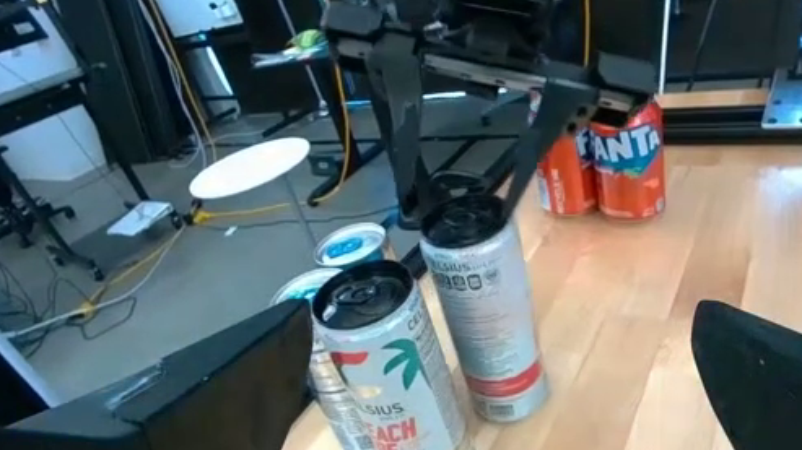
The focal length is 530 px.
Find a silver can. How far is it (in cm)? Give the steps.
Position in the image: (470, 236)
Opposite edges: (447, 322), (529, 295)
Size in pixels = sqrt((529 - 447)^2 + (322 - 295)^2) = 86 px
True size ≈ 5.3 cm
Distance = focal length * true size / size in pixels = 530 * 5.3 / 86 = 32.7 cm
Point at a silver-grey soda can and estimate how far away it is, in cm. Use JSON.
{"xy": [373, 325], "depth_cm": 25.7}
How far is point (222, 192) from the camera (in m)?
1.741
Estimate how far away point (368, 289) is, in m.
0.277
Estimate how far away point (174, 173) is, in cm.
454.6
